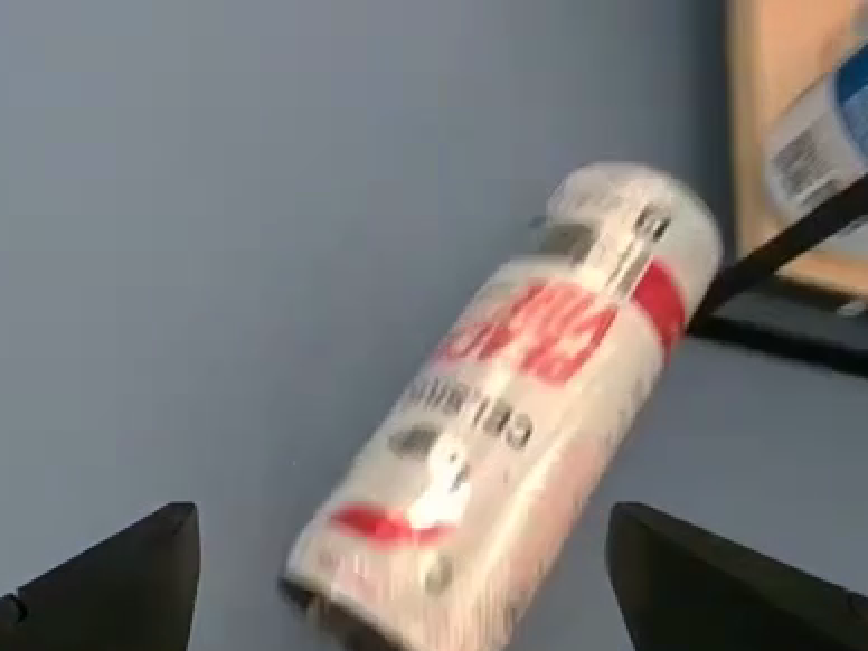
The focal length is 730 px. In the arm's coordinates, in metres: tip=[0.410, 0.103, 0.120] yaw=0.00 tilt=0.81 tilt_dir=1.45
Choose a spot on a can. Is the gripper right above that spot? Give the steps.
Can: at (397, 649)
Where the gripper would land: (352, 607)
Gap right in the image: about 0.012 m
Gap up in the image: about -0.008 m
Image right, in the arm's axes = (cos(yaw), sin(yaw)) = (cos(0.00), sin(0.00)) = (1.000, 0.000)
Image up, in the arm's axes = (-sin(yaw), cos(yaw)) = (0.000, 1.000)
Move = gap right * image right + gap up * image up = 0.012 * (1.000, 0.000) + (-0.008) * (0.000, 1.000) = (0.012, -0.008) m
Goal = tip + move = (0.410, 0.103) + (0.012, -0.008) = (0.422, 0.095) m
Length of the move = sqrt(0.012^2 + (-0.008)^2) = 0.014 m
Lined up (within 0.02 m)? 0.014 < 0.02, so yes
